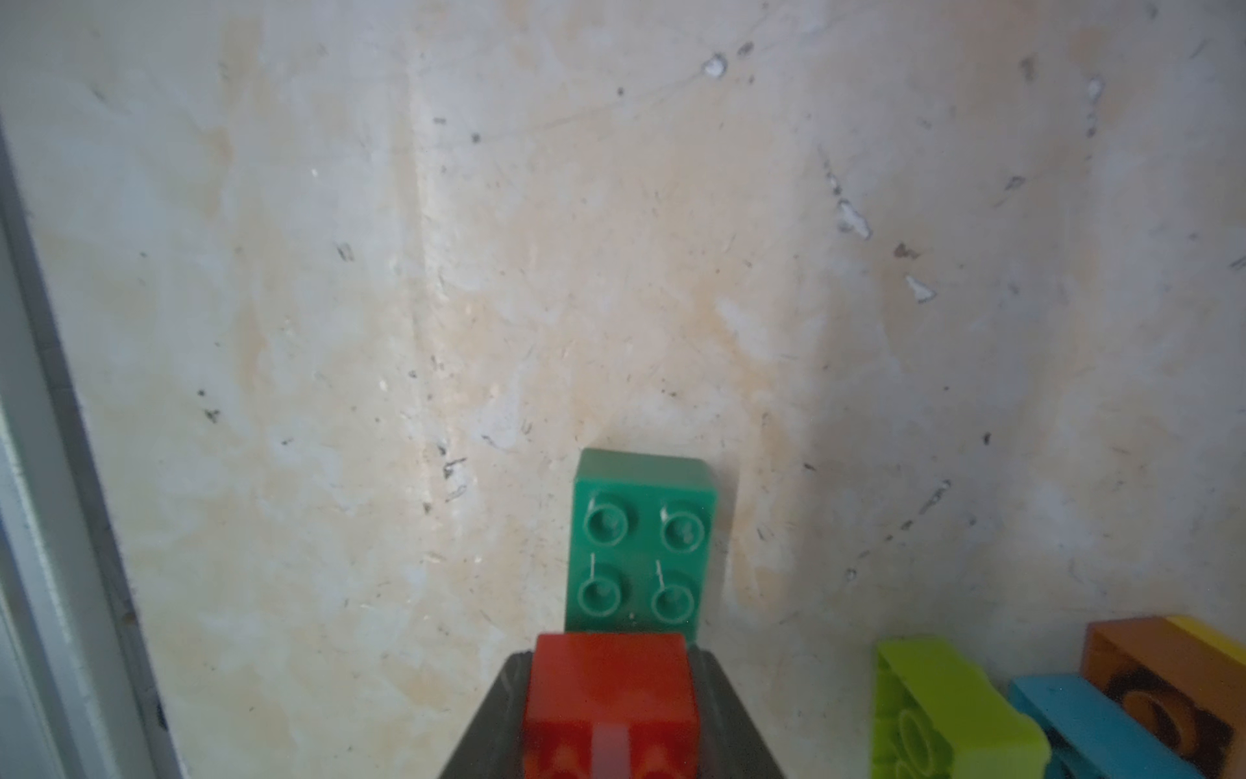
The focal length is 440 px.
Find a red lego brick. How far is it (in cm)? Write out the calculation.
Location: (612, 723)
Endpoints: (526, 705), (695, 705)
Apparent size = 695 − 526 = 169 px
Real size ≈ 3.0 cm
Depth = focal length × real size ÷ apparent size = 440 × 3.0 ÷ 169 = 7.8 cm
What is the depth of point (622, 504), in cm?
9.3
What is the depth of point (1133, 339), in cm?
10.3
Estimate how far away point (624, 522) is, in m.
0.092
